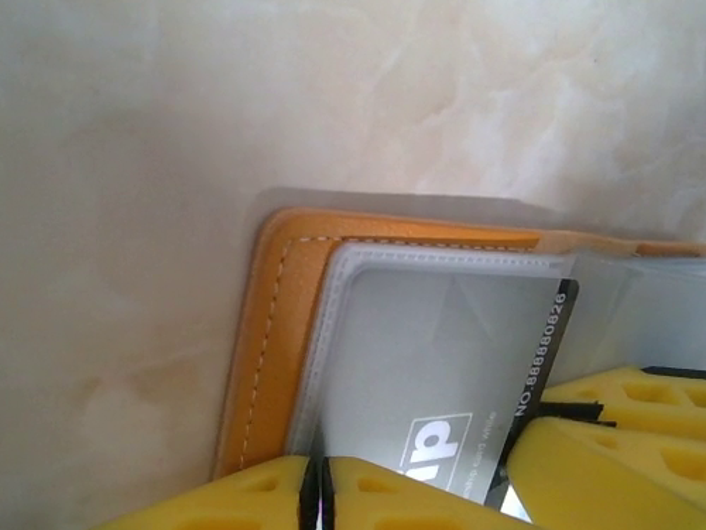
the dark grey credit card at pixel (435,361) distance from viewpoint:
9.7 centimetres
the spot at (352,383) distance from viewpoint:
8.9 centimetres
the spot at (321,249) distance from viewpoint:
7.9 centimetres
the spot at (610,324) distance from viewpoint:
13.2 centimetres
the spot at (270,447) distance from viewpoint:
8.8 centimetres
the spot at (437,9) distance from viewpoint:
8.2 centimetres
